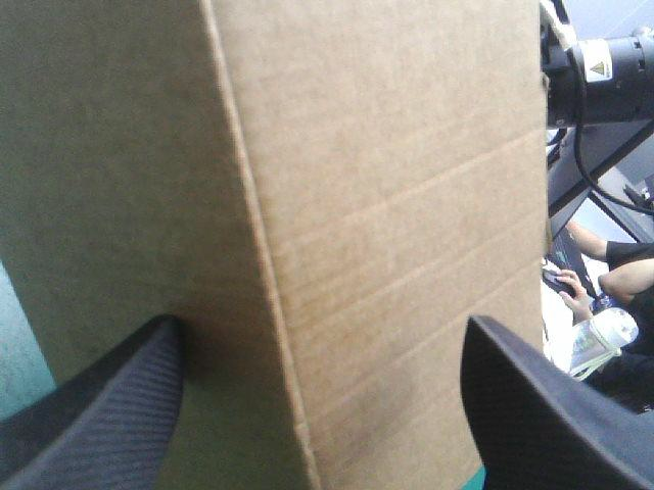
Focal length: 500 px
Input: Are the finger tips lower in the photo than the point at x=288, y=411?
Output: no
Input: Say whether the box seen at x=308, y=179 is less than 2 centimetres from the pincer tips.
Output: no
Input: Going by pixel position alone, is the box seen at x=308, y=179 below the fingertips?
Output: no
